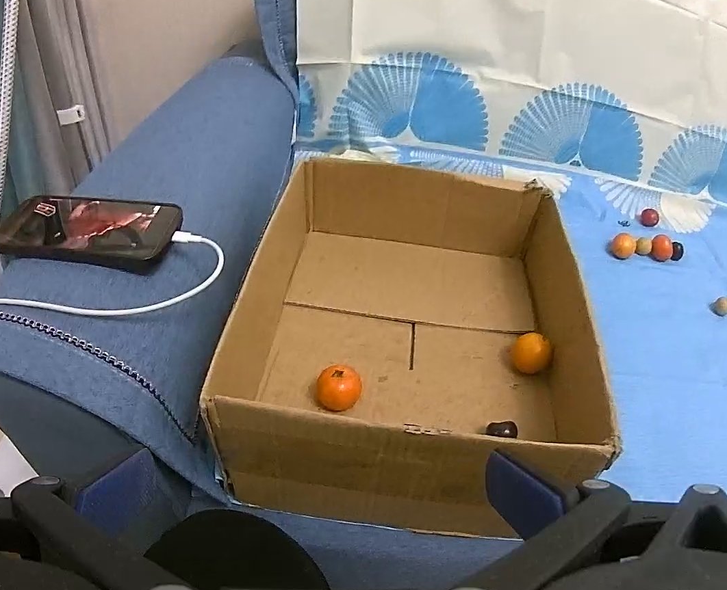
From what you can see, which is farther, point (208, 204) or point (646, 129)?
point (646, 129)

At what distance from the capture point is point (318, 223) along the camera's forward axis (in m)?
0.62

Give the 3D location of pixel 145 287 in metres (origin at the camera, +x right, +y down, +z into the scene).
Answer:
(-0.163, -0.007, 0.357)

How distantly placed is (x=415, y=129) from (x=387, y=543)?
2.175ft

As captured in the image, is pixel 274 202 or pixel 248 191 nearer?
pixel 248 191

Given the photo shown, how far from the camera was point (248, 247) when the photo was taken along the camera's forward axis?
496mm

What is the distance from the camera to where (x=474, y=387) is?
18.23 inches

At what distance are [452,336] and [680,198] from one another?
64.0cm

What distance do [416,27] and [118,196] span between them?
554 millimetres

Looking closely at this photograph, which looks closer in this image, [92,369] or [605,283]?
[92,369]

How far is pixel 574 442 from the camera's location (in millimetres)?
374

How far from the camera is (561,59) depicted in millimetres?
749

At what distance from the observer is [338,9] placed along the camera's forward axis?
0.73 meters

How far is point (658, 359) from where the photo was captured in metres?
0.53

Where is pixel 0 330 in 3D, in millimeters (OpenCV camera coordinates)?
(-255, 21, 292)

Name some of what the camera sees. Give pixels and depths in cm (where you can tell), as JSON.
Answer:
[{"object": "open cardboard box", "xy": [577, 307], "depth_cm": 42.2}, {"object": "pale cloth", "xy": [543, 20], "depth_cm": 71.9}, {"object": "dark fruit", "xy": [502, 428]}, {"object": "phone", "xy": [89, 232], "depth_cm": 36.9}]

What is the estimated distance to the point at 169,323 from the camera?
0.36 meters

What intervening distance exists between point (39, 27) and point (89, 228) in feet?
1.90
